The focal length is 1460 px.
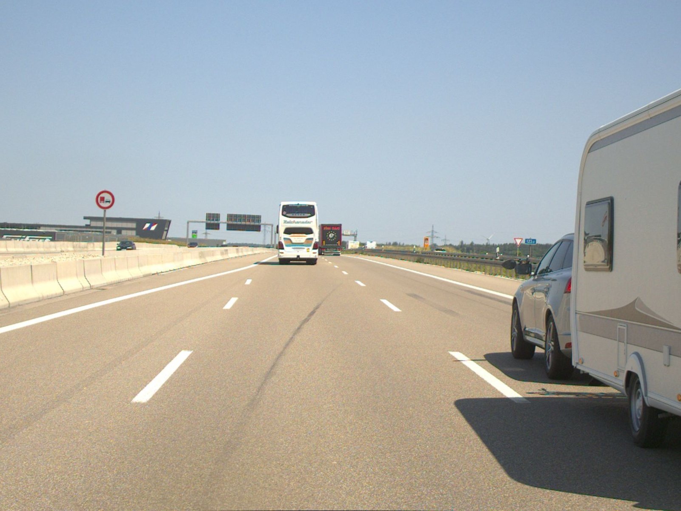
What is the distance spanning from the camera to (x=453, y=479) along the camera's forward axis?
9.27 m

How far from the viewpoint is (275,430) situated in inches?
455

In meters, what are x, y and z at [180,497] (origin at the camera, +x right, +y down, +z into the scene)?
(-0.93, 1.40, 8.50)

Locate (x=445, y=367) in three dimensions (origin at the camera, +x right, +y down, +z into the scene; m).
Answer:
(1.24, 1.32, 17.34)

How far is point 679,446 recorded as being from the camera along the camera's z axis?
9727 millimetres

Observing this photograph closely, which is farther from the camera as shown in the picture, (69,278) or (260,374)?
(69,278)

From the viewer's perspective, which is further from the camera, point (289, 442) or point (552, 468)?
point (289, 442)

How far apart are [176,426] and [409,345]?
9271 millimetres

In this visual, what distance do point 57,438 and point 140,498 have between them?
2629 mm

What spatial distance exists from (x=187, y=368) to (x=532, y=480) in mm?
8027

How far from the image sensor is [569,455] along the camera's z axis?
1043 centimetres

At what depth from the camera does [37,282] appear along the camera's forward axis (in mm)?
33068

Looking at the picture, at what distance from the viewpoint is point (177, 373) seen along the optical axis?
52.8 ft

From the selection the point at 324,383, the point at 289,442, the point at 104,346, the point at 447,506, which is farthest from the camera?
the point at 104,346

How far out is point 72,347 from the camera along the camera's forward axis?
19472 millimetres

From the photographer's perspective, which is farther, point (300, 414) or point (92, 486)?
point (300, 414)

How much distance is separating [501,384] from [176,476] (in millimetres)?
6887

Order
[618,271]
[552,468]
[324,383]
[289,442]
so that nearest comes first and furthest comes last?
[552,468], [289,442], [618,271], [324,383]

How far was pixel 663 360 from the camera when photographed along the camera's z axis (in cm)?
1018

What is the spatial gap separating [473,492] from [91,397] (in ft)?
19.3

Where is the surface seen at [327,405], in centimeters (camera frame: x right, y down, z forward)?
(-12, 135, 1326)

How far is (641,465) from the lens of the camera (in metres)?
10.1

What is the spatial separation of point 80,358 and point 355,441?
25.4ft
